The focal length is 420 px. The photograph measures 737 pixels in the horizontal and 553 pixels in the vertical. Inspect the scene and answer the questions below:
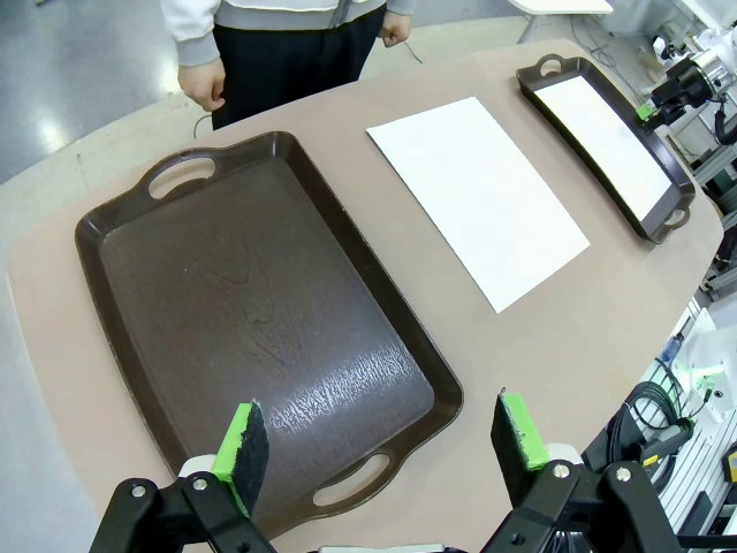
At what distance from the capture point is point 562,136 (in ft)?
2.077

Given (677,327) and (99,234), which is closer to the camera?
(99,234)

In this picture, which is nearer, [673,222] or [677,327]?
[673,222]

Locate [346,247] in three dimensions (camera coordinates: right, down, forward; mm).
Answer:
(-23, -37, 460)

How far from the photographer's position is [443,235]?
0.505 metres

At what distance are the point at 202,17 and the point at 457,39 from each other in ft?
7.097

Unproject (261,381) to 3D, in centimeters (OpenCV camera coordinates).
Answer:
(-10.3, 9.9, 39.3)

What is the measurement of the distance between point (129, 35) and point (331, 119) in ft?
6.283

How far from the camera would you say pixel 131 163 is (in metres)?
1.398

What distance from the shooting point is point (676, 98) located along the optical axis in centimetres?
55.7

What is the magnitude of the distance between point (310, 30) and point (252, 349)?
53.7 cm

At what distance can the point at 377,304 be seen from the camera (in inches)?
17.63

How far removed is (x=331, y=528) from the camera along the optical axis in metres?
0.359

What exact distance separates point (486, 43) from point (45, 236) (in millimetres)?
2584

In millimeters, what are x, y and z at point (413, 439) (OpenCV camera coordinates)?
(47, 156, 389)

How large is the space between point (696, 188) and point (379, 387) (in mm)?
849

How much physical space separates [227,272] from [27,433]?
1.185 meters

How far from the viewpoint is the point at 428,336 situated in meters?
0.422

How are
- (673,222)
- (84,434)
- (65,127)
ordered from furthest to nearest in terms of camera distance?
(65,127) > (673,222) > (84,434)

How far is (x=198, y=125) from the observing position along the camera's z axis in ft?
4.994

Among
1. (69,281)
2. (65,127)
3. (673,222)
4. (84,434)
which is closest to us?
(84,434)

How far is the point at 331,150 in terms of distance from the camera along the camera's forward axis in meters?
0.518

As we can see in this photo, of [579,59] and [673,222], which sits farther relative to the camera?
[579,59]
